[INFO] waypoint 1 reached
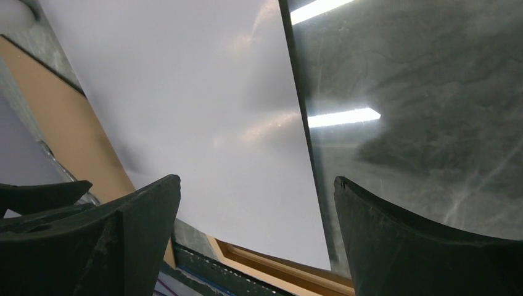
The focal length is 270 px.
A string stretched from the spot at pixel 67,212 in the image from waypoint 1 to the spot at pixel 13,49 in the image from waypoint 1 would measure 298 mm.
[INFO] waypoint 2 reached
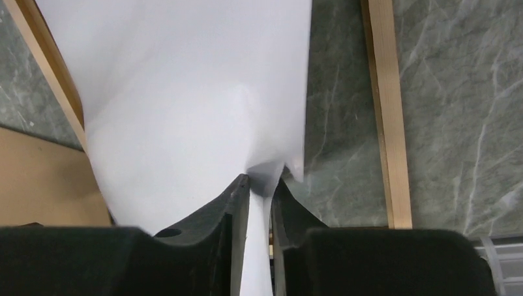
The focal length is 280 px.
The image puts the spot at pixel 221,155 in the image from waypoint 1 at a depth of 236 mm.
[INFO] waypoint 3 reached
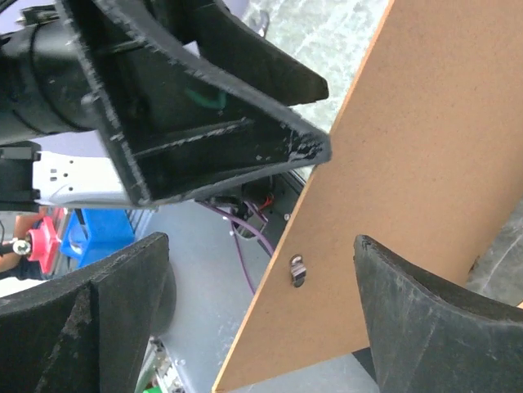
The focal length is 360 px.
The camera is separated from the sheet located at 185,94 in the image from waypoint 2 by 259 mm.
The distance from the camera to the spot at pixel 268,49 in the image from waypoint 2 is 219 mm.
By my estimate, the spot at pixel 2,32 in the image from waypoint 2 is 315 mm from the camera.
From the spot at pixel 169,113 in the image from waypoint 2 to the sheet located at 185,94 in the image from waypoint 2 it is 29 mm.
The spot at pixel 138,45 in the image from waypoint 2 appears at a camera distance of 254 mm.
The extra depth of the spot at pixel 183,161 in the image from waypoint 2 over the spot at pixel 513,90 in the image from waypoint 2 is 94 mm.
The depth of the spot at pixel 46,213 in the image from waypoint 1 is 283 mm.
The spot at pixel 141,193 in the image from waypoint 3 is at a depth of 147 mm.
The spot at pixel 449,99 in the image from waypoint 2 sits 214 mm from the camera.
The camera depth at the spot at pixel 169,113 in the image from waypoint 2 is 275 mm.
